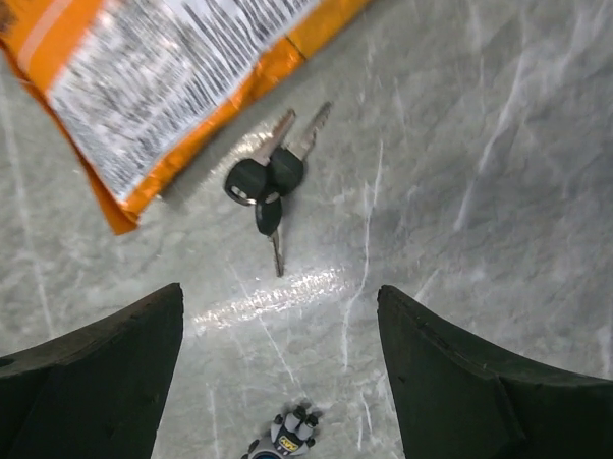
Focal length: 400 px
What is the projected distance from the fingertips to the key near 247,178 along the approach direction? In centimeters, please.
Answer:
7.5 cm.
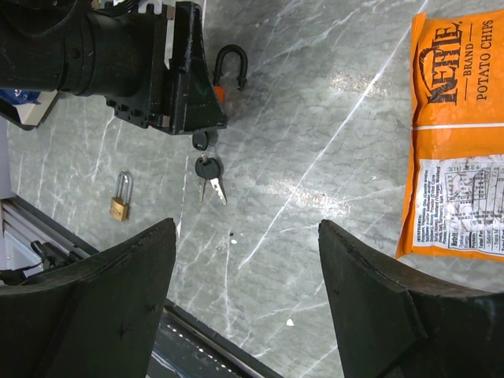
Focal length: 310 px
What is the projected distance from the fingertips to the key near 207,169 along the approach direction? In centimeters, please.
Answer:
15.7 cm.
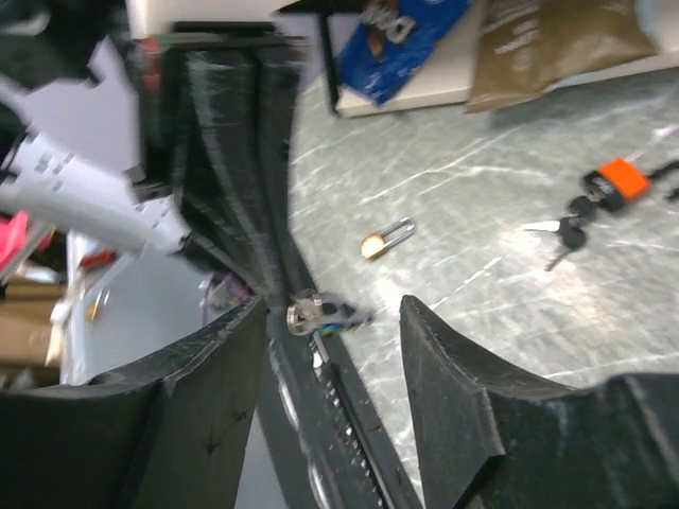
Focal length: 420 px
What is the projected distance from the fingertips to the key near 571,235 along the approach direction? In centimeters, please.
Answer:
20.4 cm.
